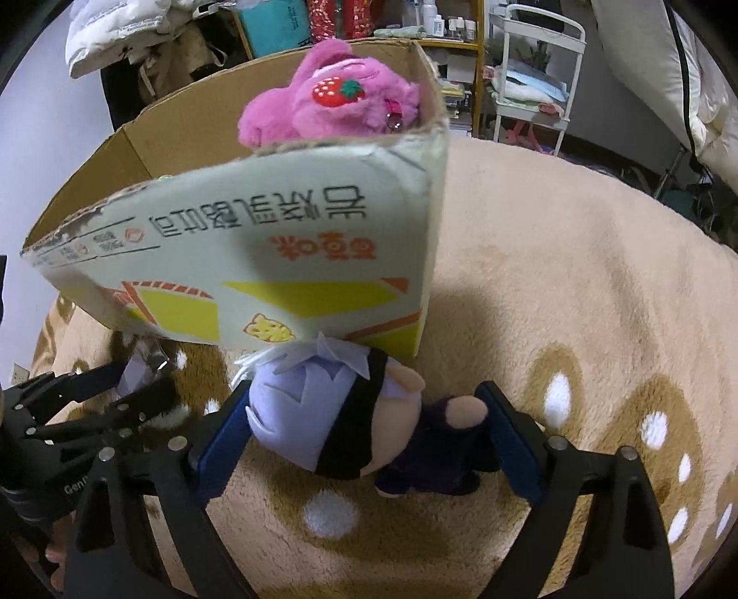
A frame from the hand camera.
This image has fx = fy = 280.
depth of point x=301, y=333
4.5 in.

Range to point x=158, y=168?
7.3 in.

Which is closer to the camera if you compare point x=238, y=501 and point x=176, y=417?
Point x=238, y=501.

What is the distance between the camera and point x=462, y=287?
6.1 in.

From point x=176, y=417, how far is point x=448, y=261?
7.7 in.

